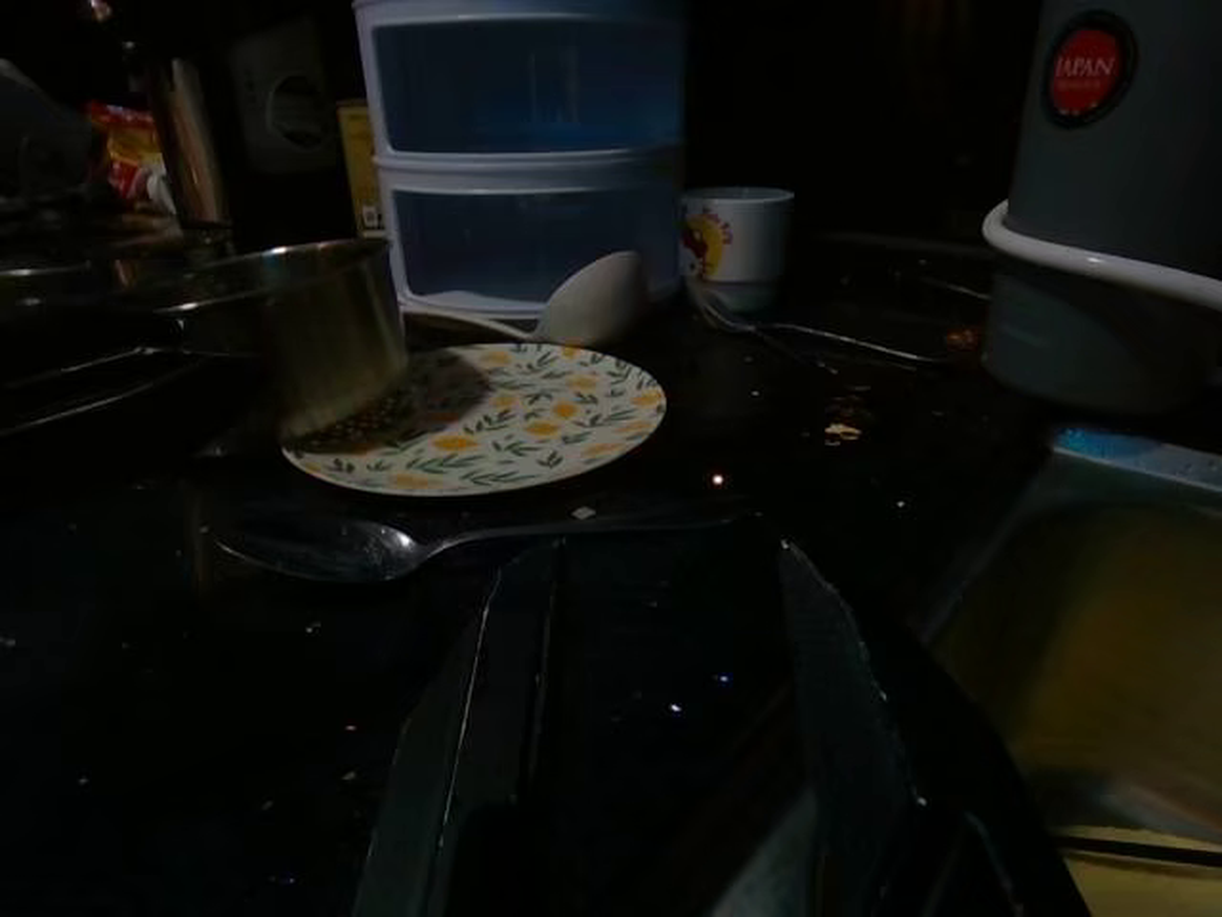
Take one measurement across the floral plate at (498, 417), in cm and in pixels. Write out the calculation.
Real size ≈ 16.6 cm
Edge pixels: (320, 435), (665, 401)
Size in pixels = √((665 - 320)² + (435 - 401)²) = 347 px
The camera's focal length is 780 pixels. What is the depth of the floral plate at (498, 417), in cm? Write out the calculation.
Distance from the camera = focal length × real size / size in pixels = 780 × 16.6 / 347 = 37.3 cm
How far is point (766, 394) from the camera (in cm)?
41.7
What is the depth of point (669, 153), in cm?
52.7
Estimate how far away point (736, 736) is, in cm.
20.2
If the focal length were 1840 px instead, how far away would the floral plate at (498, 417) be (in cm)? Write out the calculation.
Distance from the camera = focal length × real size / size in pixels = 1840 × 16.6 / 347 = 88.0 cm
